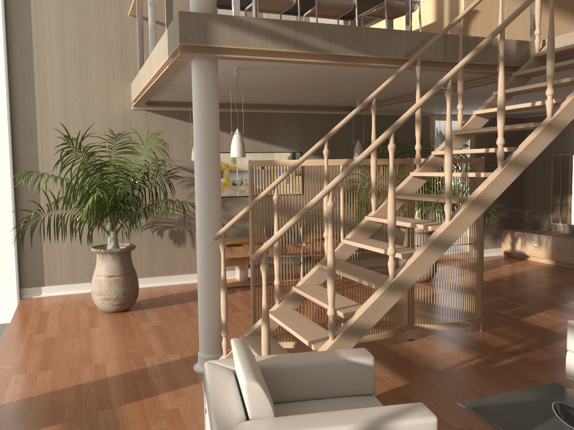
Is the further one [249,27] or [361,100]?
[361,100]

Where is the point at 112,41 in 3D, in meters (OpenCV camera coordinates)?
(-2.24, -2.23, 6.90)

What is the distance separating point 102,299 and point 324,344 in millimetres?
3399

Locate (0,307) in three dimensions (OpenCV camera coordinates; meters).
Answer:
(-2.72, 0.87, 5.11)

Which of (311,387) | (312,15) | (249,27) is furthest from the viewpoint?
(312,15)

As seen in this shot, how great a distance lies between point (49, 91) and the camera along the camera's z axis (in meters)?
6.68

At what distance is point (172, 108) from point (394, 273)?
4743mm

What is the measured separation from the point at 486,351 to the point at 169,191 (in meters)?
4.50

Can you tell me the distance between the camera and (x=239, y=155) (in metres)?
4.85

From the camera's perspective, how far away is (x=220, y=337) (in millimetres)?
4244

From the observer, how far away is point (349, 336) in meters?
3.28

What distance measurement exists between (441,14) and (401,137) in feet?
8.44

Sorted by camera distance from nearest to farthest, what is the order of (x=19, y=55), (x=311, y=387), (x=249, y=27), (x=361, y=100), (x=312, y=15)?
(x=311, y=387) → (x=249, y=27) → (x=312, y=15) → (x=19, y=55) → (x=361, y=100)

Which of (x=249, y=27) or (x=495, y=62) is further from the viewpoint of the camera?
(x=495, y=62)

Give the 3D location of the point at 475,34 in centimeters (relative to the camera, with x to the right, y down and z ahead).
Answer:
(207, -199, 597)

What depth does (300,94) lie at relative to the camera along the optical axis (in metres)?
6.65

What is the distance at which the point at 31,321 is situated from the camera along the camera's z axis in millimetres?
5706

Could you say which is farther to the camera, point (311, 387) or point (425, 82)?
point (425, 82)

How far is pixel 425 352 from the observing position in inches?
182

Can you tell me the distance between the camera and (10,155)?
21.0 ft

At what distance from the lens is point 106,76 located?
691cm

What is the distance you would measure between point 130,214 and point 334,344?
11.8 ft

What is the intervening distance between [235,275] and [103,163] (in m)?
2.75
